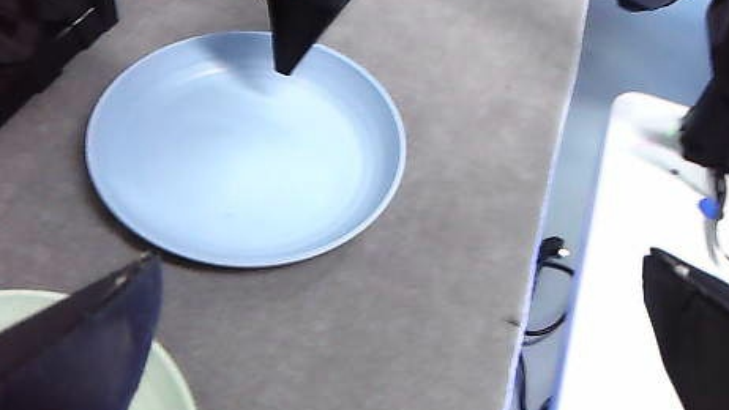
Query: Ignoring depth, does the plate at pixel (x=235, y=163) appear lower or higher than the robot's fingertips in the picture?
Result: higher
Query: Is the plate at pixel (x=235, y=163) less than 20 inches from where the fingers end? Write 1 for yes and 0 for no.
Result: 1
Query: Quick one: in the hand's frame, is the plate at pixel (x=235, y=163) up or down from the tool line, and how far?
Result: 4.5 inches down
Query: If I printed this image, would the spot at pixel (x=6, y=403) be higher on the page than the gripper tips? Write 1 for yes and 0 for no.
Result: 0
